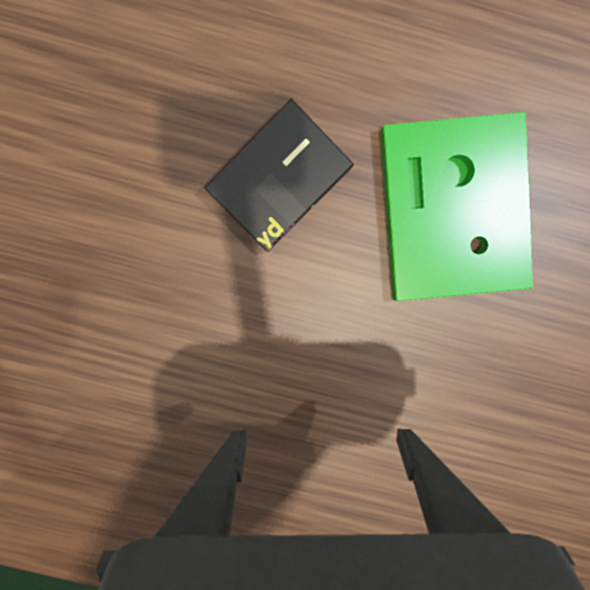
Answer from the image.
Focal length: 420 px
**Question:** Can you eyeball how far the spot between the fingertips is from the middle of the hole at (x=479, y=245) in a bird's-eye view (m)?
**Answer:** 0.108

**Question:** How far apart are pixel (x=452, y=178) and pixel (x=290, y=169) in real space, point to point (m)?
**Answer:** 0.081

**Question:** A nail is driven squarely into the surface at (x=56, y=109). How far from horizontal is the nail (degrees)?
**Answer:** 90

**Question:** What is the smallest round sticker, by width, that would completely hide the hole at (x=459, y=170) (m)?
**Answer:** 0.015

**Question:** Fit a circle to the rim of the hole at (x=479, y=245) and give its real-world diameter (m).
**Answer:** 0.009

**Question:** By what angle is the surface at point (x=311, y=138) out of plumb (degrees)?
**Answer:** 90

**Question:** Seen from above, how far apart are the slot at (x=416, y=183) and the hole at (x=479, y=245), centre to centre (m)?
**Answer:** 0.043

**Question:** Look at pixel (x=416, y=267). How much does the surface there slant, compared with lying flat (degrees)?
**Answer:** 0

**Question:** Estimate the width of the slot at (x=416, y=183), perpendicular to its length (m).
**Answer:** 0.006

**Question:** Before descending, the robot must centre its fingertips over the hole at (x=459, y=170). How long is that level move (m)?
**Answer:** 0.128

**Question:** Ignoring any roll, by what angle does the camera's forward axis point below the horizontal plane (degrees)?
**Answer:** 85

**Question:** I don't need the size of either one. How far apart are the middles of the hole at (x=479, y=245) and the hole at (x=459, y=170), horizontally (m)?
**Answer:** 0.037

